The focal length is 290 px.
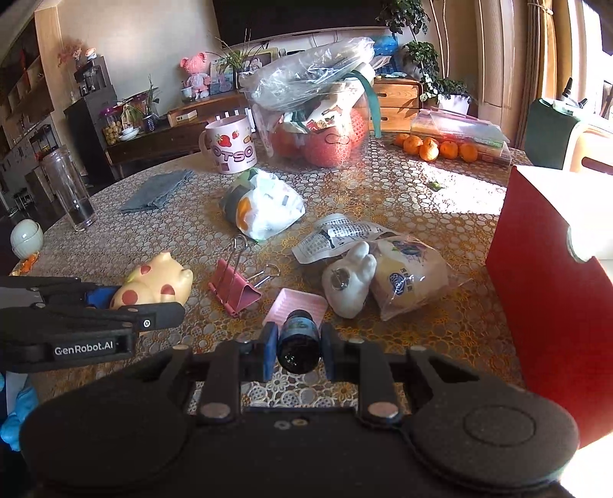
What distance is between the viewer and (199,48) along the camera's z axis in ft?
5.218

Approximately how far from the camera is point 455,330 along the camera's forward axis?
202mm

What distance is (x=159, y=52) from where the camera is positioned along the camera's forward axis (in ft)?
5.346

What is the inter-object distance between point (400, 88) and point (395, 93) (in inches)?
1.59

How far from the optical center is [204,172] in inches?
20.90

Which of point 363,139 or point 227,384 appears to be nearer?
point 227,384

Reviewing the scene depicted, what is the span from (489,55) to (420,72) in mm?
459

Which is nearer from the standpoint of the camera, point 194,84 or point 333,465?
point 333,465

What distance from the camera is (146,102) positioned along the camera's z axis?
1832 millimetres

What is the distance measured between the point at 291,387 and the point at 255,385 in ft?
0.089

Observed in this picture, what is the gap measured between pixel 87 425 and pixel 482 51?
6.262 ft

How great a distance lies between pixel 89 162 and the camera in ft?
6.890

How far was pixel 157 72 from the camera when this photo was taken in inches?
69.22

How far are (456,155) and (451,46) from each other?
144.0 centimetres

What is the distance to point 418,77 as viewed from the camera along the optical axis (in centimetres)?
131.6

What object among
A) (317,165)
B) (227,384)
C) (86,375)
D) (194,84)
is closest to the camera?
(227,384)

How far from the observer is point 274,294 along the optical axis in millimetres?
261

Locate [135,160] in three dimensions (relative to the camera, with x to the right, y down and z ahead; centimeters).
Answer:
(-139.9, -85.6, 202.4)

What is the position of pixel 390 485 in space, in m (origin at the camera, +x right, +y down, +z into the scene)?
(0.015, 0.038, 0.035)

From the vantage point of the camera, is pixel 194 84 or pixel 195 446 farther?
pixel 194 84

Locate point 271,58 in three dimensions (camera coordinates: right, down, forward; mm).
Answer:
(-203, -1398, 1602)

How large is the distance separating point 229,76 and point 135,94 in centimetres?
100.4

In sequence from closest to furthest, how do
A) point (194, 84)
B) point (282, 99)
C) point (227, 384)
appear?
point (227, 384)
point (282, 99)
point (194, 84)
